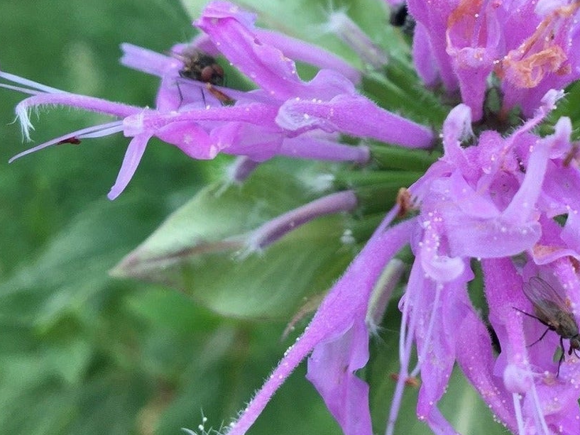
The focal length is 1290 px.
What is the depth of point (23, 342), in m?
0.13
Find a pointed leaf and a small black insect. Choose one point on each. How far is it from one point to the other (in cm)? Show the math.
Pointed leaf: pixel (221, 245), depth ≈ 10.2 cm
Small black insect: pixel (553, 314), depth ≈ 8.8 cm
Offset in the image plane ≈ 2.6 cm
Depth offset = 10.2 - 8.8 = 1.4 cm
Straight-line distance = √(offset in the image plane² + depth offset²) = √(2.6² + 1.4²) = 3.0 cm
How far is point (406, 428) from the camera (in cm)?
10.6
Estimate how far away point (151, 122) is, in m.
0.09
